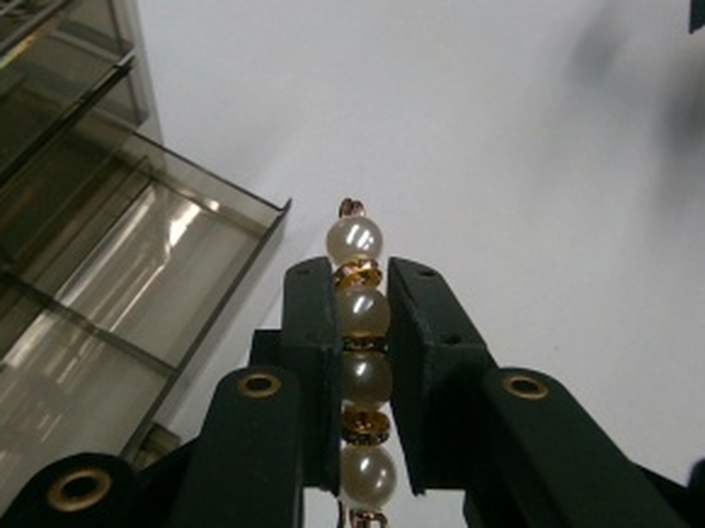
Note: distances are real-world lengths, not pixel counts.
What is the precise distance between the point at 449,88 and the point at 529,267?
115 millimetres

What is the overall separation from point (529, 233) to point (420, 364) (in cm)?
20.0

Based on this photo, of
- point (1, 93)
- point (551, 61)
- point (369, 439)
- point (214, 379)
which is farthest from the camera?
point (551, 61)

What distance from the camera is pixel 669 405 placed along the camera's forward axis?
0.751 ft

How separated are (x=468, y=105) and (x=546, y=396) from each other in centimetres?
25.2

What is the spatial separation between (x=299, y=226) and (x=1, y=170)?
123 millimetres

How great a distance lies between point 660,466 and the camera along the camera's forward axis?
0.705 feet

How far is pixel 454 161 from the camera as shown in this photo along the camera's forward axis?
0.273m

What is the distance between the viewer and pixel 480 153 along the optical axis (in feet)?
0.916

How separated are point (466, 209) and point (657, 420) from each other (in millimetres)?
120

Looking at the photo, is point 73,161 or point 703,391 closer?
point 73,161

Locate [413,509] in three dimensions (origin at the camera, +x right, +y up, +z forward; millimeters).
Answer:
(21, -88, 188)

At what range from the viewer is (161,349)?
0.198m

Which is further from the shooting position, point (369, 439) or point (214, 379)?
point (214, 379)

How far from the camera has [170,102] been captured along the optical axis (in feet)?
0.849

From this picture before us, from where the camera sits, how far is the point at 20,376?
183mm

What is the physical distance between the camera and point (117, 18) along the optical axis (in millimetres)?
161

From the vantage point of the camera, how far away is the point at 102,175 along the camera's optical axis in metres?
0.191

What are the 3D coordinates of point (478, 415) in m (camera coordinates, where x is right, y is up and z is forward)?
(0.017, -0.020, 0.071)

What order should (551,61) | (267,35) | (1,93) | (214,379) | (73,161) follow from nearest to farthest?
(1,93) < (73,161) < (214,379) < (267,35) < (551,61)

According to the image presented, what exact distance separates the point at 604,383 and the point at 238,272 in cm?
16.1

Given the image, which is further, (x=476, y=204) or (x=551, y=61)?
(x=551, y=61)

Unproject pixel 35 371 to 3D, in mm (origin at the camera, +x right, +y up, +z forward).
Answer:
(-118, -40, 185)
